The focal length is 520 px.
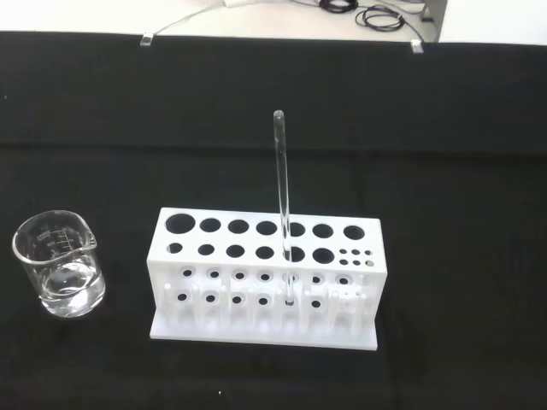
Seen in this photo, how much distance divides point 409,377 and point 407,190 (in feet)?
0.890

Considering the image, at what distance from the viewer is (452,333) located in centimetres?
55.0

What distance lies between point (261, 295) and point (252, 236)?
0.210 ft

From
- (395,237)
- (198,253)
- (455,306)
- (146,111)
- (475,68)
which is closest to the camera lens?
(198,253)

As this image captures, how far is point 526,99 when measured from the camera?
34.35 inches

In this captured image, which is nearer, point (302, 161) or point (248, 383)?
point (248, 383)

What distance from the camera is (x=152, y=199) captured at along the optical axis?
0.676 metres

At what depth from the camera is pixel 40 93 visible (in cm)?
83.5

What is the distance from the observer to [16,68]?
0.883m

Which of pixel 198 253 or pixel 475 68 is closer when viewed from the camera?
pixel 198 253

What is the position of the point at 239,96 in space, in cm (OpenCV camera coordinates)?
(-5.9, -17.7, 84.9)

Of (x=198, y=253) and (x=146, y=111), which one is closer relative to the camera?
(x=198, y=253)

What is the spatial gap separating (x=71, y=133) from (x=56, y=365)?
1.228 ft

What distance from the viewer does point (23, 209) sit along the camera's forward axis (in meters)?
0.655

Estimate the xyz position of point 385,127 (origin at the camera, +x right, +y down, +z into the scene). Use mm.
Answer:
(169, -120, 803)

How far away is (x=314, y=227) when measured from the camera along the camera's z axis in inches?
21.22

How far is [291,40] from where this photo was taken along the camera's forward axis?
38.92 inches

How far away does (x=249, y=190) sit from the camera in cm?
69.4

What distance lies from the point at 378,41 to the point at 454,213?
0.456 m

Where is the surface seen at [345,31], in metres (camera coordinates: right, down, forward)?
(0.327, -0.819, 2.461)

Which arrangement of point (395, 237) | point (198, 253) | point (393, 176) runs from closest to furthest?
point (198, 253) → point (395, 237) → point (393, 176)

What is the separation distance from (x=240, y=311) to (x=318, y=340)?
0.279 ft

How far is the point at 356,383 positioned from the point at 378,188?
11.25 inches
